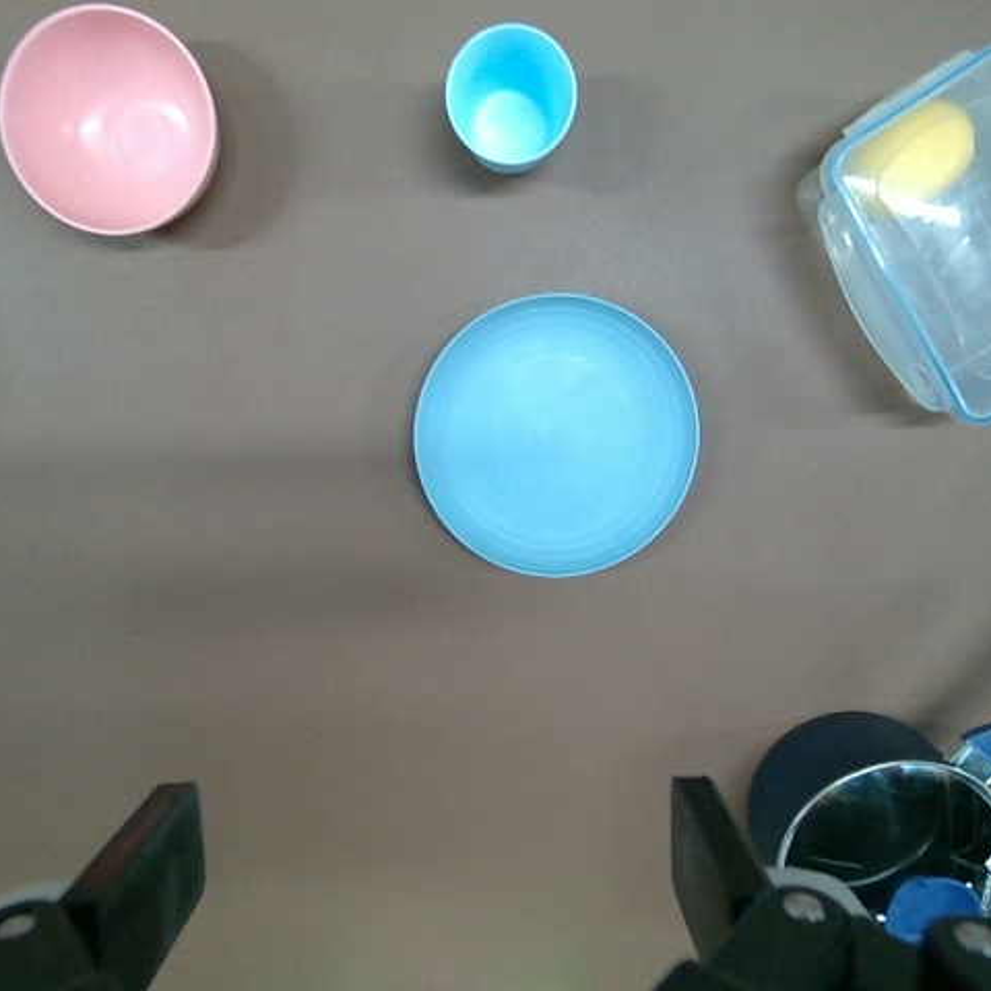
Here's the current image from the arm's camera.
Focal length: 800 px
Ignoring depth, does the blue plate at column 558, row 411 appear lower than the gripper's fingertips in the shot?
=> No.
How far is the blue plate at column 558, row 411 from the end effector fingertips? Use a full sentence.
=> The blue plate at column 558, row 411 lies roughly 17 inches from the fingertips.
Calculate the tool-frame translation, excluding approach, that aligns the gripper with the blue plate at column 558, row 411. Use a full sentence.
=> To line the gripper up with the blue plate at column 558, row 411 in its own frame, it should move 2 inches right and 3 inches up.
